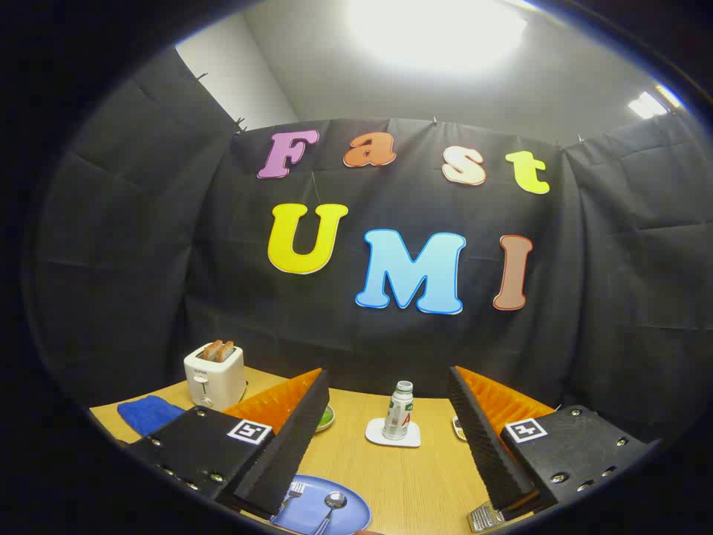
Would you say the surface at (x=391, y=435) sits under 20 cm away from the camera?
no
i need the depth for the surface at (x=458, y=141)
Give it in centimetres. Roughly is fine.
approx. 70 cm
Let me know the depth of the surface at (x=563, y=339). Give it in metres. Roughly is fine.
approx. 0.54 m
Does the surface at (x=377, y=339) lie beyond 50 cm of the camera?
yes
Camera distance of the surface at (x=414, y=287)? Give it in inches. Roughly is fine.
approx. 27 in
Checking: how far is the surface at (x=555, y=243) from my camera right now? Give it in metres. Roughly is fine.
approx. 0.59 m
